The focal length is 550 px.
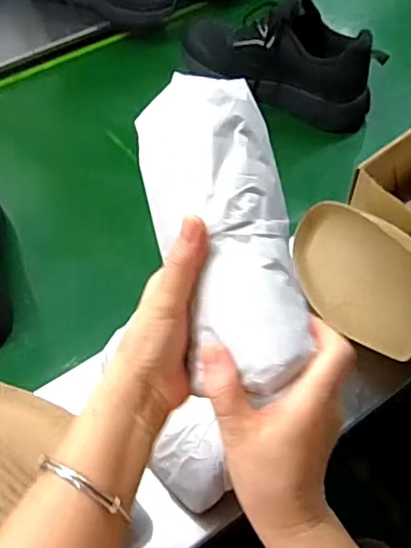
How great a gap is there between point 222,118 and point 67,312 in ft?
1.367

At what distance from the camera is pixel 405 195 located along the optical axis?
0.774m

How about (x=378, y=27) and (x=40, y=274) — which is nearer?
(x=40, y=274)

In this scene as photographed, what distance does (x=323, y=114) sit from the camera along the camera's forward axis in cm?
87.1

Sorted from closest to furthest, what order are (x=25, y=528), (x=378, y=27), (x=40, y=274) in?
(x=25, y=528)
(x=40, y=274)
(x=378, y=27)

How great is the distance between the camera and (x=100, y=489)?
31.7cm

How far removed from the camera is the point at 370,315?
1.958 feet

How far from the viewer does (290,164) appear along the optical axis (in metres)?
0.852

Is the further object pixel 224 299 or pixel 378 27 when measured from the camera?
pixel 378 27

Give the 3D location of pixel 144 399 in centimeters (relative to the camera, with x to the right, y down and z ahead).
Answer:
(-3.8, 8.0, 33.9)

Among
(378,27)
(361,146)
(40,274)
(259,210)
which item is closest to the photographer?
(259,210)

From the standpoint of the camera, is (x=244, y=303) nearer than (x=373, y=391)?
Yes

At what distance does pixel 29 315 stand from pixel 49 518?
415 millimetres

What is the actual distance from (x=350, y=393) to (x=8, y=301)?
0.428m

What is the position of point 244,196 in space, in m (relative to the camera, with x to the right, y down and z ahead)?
(0.024, -0.045, 0.342)

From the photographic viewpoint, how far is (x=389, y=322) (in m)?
0.590

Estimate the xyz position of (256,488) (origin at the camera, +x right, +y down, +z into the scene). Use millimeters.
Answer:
(30, 124, 304)

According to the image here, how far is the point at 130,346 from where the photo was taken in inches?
13.36

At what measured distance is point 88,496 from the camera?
0.311 meters

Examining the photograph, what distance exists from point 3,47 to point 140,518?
97.7 cm

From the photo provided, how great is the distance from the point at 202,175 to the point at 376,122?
2.072ft

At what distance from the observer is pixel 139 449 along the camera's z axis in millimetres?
335

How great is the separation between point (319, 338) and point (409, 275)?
326 mm
